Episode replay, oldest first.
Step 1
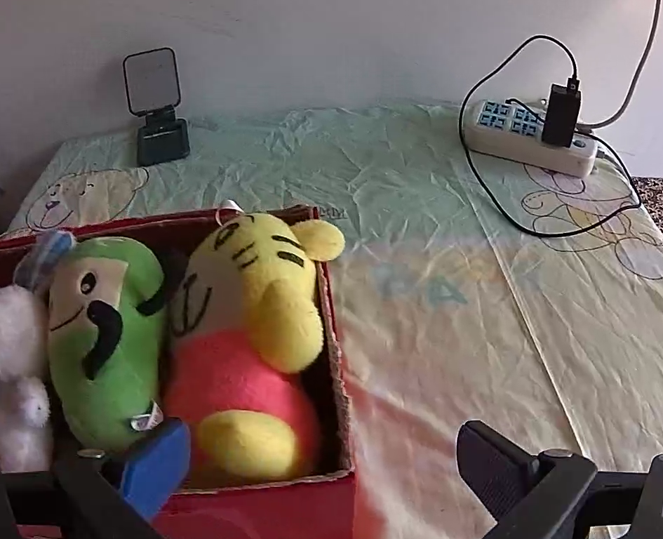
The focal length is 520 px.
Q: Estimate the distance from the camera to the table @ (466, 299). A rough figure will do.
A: Around 458 mm.
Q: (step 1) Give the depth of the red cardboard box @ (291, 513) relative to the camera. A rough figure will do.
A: Around 229 mm.
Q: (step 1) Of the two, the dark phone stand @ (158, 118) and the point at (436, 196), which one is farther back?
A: The dark phone stand @ (158, 118).
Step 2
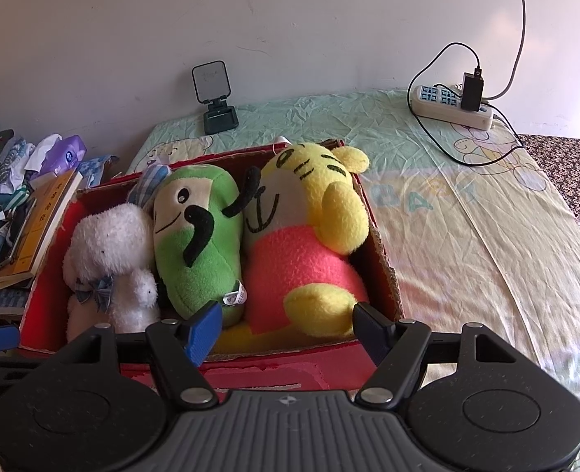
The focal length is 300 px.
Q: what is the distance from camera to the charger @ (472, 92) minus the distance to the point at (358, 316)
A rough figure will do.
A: Around 330 mm.
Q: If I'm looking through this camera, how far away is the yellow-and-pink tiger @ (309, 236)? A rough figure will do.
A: Around 204 mm.
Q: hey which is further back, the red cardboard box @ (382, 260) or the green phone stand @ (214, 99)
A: The green phone stand.
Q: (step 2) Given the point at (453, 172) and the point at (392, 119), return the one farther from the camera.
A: The point at (392, 119).
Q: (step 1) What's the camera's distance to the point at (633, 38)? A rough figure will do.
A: Around 648 mm.
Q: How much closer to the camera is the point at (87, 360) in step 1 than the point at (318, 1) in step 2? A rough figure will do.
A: 238 mm.
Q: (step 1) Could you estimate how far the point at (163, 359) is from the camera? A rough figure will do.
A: Around 280 mm.
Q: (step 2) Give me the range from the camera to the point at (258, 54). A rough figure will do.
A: Around 556 mm.
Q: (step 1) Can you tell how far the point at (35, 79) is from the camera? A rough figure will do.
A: Around 634 mm.
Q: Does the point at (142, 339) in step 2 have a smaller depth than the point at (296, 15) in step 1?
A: Yep.
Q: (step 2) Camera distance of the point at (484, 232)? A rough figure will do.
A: Around 343 mm.
